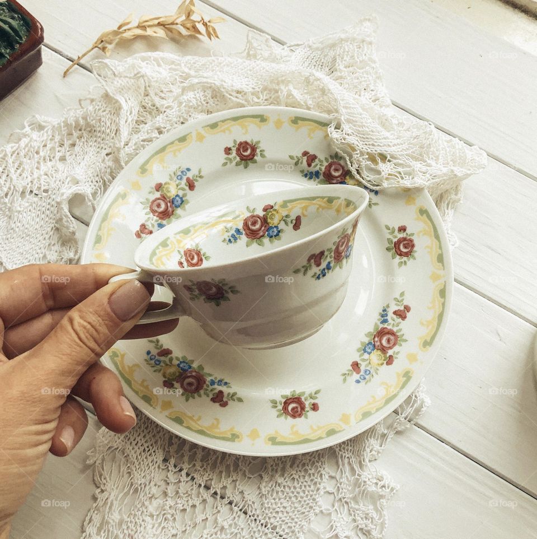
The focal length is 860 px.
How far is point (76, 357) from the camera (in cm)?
33.3
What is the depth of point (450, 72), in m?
0.421
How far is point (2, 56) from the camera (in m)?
0.393
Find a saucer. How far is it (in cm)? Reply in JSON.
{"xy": [313, 365], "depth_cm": 36.7}
